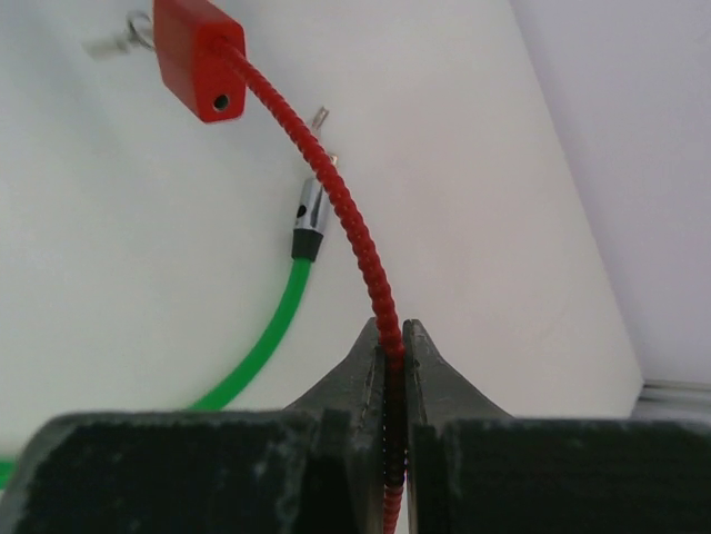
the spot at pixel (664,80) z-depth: 49.1 centimeters
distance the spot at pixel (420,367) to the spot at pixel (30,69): 27.5 centimeters
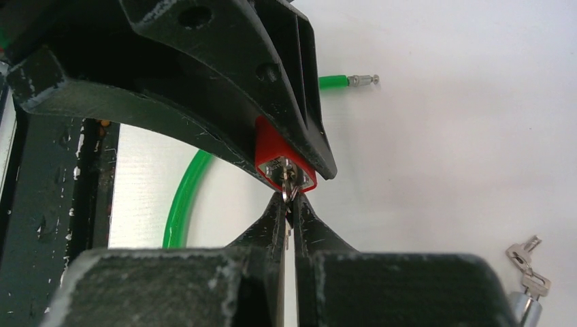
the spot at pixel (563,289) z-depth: 25.4 centimeters
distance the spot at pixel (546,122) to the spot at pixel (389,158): 20.1 centimeters
